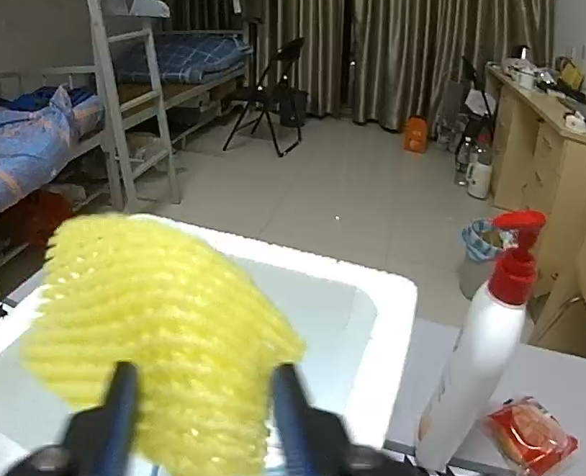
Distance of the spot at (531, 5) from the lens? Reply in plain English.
From the lens, the spot at (531, 5) is about 2.75 m away.
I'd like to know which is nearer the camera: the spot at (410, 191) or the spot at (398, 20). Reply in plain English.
Looking at the spot at (410, 191) and the spot at (398, 20), the camera sits closer to the spot at (410, 191).
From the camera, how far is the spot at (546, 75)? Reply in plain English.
The camera is separated from the spot at (546, 75) by 2.28 m.
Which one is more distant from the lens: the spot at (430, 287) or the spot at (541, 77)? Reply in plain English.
Between the spot at (430, 287) and the spot at (541, 77), the greater distance from the camera belongs to the spot at (541, 77).
